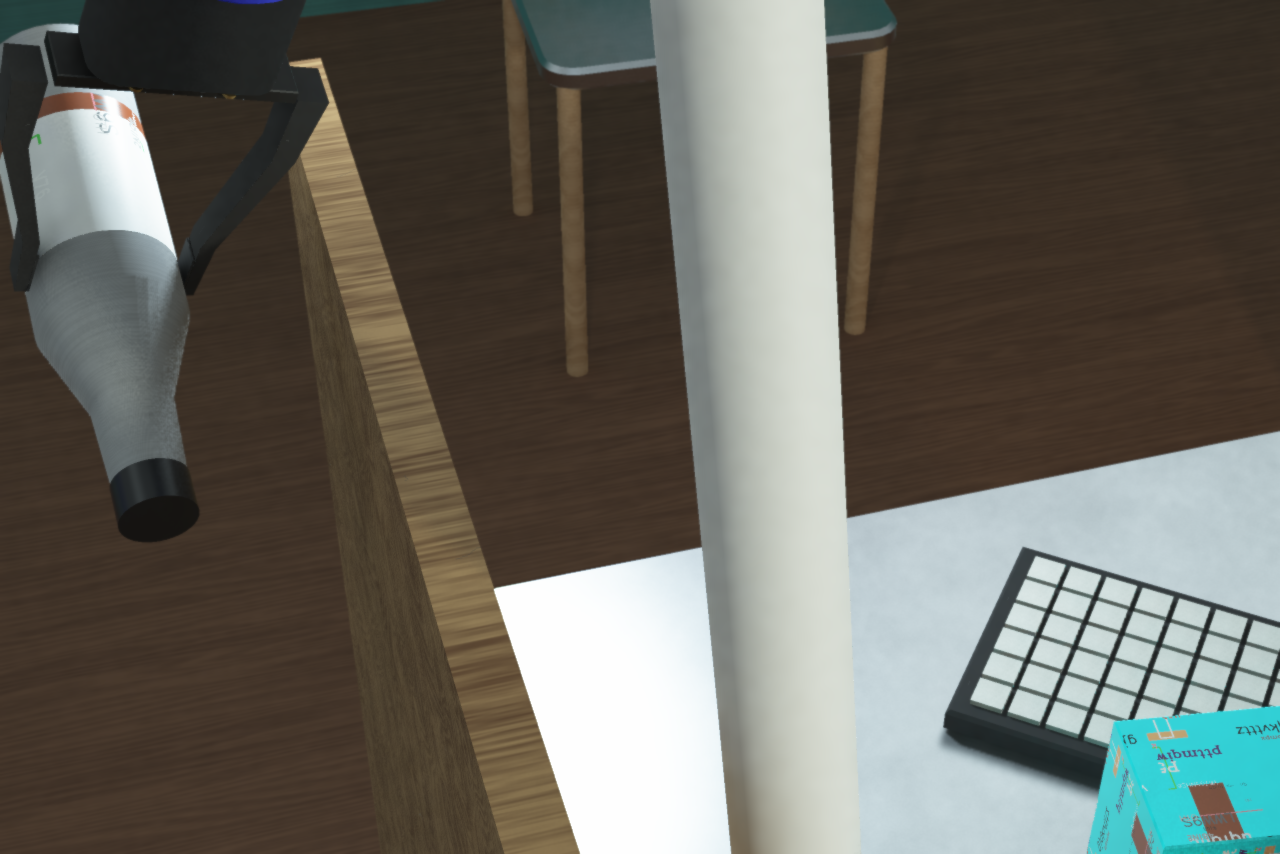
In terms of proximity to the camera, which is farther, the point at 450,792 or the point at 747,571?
the point at 450,792

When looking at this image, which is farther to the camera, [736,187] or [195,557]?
[195,557]

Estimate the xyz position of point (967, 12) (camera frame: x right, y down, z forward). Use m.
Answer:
(0.542, -0.686, 3.464)

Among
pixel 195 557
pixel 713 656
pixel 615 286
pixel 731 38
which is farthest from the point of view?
pixel 615 286

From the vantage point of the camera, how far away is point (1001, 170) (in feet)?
10.18

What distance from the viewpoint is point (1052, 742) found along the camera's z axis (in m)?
1.00

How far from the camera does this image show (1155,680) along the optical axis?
103.2 cm

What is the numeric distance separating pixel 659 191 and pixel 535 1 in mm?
555

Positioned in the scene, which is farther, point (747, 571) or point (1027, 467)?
point (1027, 467)

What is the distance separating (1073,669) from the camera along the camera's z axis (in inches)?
40.85

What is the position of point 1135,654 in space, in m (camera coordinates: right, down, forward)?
(0.247, 0.114, 1.045)

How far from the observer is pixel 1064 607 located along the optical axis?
1.07 metres

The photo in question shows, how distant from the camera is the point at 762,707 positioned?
57.8 centimetres

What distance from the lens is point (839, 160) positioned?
312.6 centimetres

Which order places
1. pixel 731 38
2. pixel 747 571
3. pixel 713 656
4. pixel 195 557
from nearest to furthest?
1. pixel 731 38
2. pixel 747 571
3. pixel 713 656
4. pixel 195 557

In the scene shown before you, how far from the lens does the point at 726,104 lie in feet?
1.55

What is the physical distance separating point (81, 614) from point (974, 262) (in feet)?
4.27

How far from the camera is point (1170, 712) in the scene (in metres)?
1.02

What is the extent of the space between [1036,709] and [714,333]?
56.0 centimetres

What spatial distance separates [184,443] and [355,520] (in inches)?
70.11

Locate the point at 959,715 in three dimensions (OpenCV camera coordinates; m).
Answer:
(0.156, 0.141, 1.020)

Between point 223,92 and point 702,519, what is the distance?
0.944ft

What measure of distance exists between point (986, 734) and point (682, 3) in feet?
2.06
